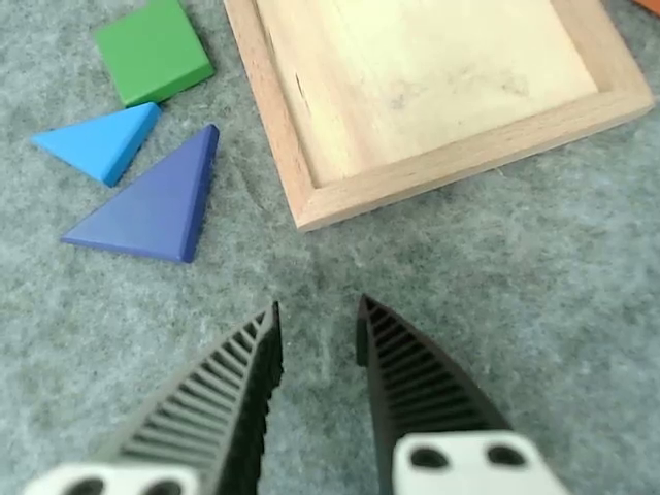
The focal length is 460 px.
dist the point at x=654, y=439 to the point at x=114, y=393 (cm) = 16.1
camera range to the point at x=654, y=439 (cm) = 12.8
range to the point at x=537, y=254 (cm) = 13.9
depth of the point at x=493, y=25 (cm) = 14.9
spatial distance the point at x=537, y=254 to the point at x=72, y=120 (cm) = 16.3
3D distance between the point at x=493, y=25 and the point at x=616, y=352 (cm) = 10.6
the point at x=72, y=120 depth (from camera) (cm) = 16.7
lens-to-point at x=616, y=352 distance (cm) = 13.3
